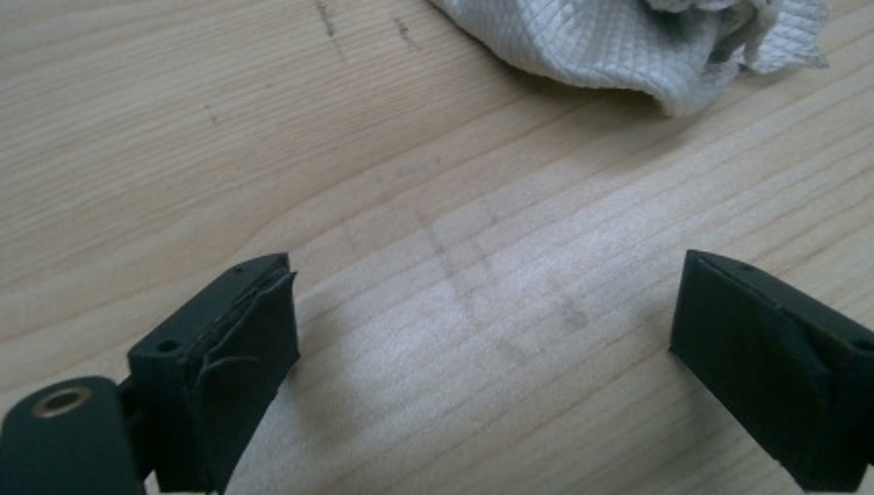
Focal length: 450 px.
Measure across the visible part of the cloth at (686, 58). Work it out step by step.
Physical size ≈ 9.1 cm
Edges: (501, 58), (823, 58)
Size in pixels = 823 − 501 = 322 px
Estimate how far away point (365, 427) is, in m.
0.096
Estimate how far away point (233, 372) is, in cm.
6.8
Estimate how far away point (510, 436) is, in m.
0.095
